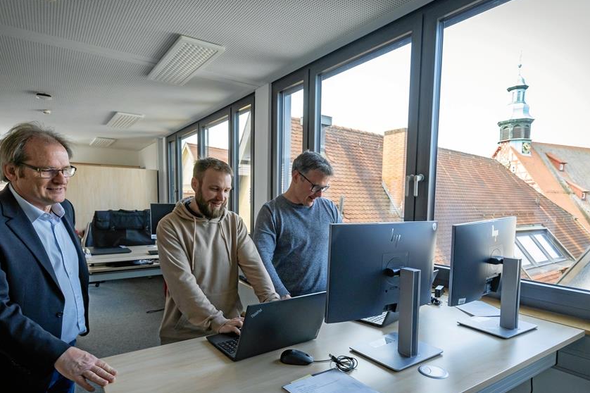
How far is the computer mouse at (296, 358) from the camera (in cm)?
122.7
